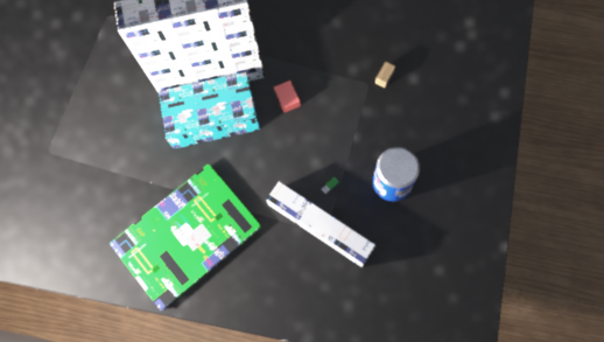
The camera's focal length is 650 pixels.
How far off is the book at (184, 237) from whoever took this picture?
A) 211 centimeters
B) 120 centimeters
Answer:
B
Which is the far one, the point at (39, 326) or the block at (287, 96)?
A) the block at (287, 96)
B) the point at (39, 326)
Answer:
B
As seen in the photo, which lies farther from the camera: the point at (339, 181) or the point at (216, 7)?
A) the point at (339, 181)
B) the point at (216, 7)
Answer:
A
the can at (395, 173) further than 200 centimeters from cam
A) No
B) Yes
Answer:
A
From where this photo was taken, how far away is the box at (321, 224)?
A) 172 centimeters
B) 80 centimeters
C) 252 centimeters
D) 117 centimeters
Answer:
D
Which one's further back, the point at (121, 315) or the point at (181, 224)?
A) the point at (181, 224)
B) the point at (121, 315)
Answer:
B
